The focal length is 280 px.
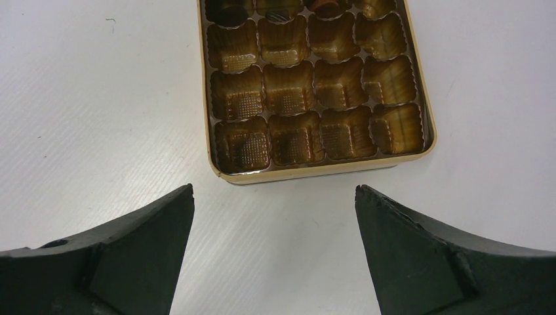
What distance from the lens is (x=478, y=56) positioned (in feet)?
0.999

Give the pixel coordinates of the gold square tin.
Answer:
[315, 172]

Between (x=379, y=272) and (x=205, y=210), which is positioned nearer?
(x=379, y=272)

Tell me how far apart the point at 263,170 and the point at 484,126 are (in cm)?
24.0

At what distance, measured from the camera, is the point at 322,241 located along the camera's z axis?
264 millimetres

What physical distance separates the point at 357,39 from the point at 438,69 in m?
0.099

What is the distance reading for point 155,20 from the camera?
0.295 metres

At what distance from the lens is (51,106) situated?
0.275m

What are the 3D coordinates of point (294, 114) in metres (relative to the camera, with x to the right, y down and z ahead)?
(0.015, -0.036, 0.234)

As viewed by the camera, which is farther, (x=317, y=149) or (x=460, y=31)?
(x=460, y=31)

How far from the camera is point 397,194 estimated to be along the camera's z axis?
0.902 feet

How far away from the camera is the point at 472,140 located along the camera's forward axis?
288 mm

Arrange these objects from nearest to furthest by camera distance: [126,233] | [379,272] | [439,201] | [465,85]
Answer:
[126,233]
[379,272]
[439,201]
[465,85]

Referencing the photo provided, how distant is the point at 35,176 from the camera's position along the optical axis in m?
0.263

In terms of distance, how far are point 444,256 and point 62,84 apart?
34.4 cm

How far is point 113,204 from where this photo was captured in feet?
0.858

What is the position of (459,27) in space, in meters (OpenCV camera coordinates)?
(0.202, -0.145, 0.310)

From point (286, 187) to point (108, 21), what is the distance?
252 mm
